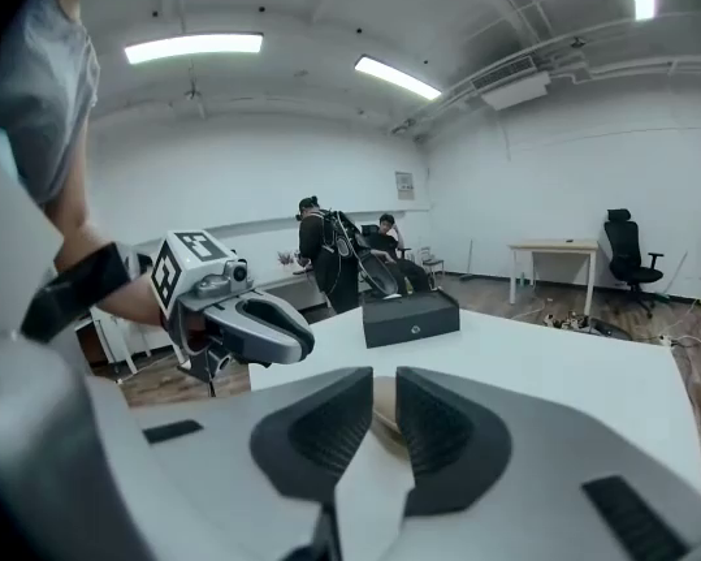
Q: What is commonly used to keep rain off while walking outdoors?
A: An umbrella.
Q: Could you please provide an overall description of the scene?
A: The photo shows a room with pale walls, a wooden-look floor and bright ceiling lights, viewed through a wide-angle lens from a gripper. A white table stands in front, a second hand-held gripper appears on the left, and two people are in the background. Further away there are a desk and an office chair.
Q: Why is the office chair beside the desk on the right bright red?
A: The office chair beside that desk is black, not bright red.
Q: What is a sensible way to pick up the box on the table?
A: Grip opposite sides and keep it level.
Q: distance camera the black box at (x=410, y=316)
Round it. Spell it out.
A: Forty-six centimetres.
